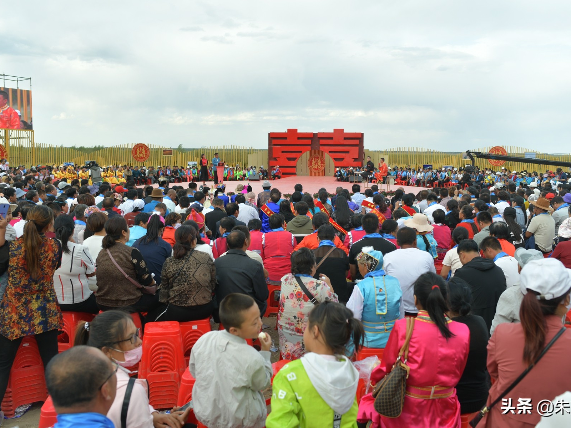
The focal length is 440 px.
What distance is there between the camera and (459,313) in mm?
2449

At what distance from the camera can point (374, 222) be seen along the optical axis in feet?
14.8

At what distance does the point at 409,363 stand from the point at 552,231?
4.91 m

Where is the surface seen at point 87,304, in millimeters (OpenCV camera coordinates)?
(-1739, 794, 3861)

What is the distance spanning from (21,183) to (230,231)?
6.79 metres

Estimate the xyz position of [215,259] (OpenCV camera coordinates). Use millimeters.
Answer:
(-670, 437, 4202)

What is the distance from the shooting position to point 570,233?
16.2 feet

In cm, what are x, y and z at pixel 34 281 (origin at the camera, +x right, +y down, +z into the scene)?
(-186, 50, 327)

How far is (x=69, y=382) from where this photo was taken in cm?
155

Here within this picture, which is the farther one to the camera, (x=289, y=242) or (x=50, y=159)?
(x=50, y=159)

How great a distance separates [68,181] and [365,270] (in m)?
15.0

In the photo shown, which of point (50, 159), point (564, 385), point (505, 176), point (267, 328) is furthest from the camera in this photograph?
point (50, 159)

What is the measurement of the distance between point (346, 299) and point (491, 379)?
7.29ft

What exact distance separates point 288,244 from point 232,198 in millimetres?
3721

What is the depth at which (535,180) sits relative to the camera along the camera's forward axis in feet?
53.9

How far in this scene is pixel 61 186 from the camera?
10274 mm

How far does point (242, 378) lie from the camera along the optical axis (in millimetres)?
2130

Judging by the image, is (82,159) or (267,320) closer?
(267,320)

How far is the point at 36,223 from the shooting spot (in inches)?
127

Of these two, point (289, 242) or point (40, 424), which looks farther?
point (289, 242)

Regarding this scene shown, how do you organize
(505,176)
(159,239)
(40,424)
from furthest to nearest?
1. (505,176)
2. (159,239)
3. (40,424)

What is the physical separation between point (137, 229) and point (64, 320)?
1.42 m

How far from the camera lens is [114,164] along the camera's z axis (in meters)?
28.0
